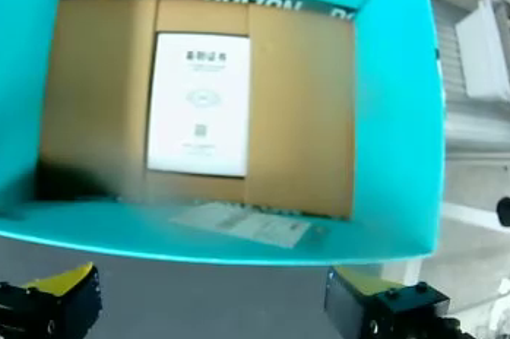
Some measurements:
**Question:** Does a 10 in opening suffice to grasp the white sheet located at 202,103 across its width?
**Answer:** yes

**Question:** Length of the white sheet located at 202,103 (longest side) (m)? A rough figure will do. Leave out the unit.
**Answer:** 0.17

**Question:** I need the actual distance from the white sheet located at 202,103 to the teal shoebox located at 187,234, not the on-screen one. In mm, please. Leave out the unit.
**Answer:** 165

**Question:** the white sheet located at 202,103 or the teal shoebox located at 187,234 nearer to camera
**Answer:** teal shoebox

